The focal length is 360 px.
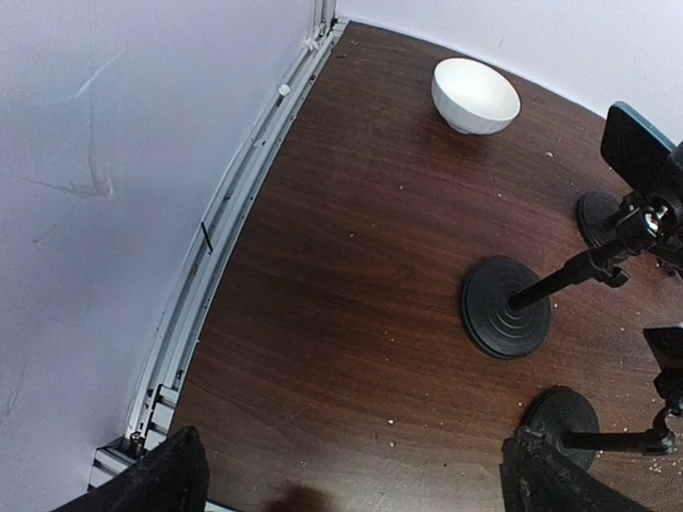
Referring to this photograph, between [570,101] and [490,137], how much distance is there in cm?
24.9

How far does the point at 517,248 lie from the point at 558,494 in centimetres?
37.5

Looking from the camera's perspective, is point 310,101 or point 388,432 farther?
point 310,101

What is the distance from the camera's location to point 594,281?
39.5 centimetres

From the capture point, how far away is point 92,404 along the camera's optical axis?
0.25 meters

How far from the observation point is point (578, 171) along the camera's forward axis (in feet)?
1.51

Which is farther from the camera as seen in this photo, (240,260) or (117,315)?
(240,260)

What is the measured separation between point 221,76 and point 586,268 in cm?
38.8

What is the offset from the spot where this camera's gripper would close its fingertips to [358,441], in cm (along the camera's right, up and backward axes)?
(0.5, -10.7, -21.1)

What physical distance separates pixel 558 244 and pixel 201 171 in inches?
17.41

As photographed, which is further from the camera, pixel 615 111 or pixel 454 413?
pixel 454 413

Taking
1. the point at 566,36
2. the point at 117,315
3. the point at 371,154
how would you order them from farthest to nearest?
1. the point at 566,36
2. the point at 371,154
3. the point at 117,315

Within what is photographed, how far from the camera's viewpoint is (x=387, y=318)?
13.70 inches

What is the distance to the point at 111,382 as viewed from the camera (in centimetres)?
28.4

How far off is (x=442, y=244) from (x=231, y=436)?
0.29 m

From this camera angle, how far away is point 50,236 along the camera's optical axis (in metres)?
0.17

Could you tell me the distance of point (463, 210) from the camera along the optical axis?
40.4 centimetres

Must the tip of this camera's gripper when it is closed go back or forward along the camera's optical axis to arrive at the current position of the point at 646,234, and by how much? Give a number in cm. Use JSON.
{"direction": "forward", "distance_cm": 7.9}

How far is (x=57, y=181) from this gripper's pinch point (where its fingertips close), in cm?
22.3

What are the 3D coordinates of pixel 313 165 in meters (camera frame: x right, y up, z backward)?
(-0.043, 0.116, -0.402)

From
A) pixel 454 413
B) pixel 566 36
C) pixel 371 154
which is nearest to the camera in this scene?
pixel 454 413

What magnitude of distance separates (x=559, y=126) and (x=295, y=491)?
0.62m

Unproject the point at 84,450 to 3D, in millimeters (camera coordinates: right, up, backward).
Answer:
(-251, -173, -244)

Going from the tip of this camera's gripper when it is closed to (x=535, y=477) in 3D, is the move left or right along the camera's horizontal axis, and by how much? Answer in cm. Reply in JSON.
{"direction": "right", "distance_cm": 4.6}

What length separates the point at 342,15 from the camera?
0.54m

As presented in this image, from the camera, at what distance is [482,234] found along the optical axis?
0.40 m

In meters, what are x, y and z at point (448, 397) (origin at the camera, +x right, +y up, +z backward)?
(0.096, -0.127, -0.327)
